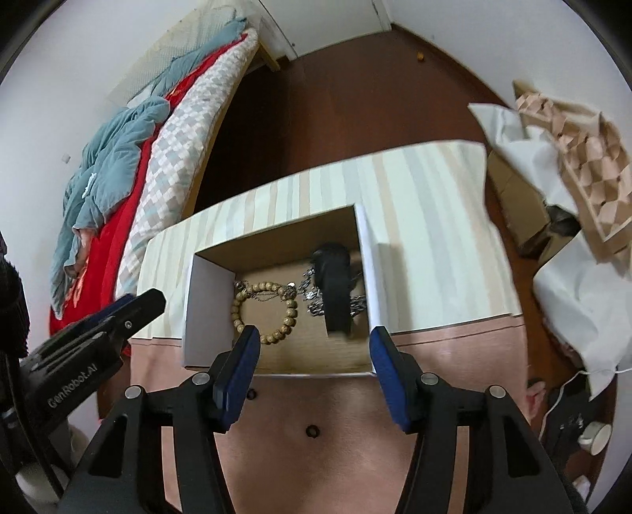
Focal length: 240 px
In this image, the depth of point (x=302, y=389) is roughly 214 mm.
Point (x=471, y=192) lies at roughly 209 mm from the camera.
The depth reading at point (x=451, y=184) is 218 mm.
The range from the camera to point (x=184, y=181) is 512 mm.
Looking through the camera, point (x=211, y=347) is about 231 mm away.
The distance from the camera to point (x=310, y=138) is 997 mm.
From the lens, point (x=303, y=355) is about 225 mm away.
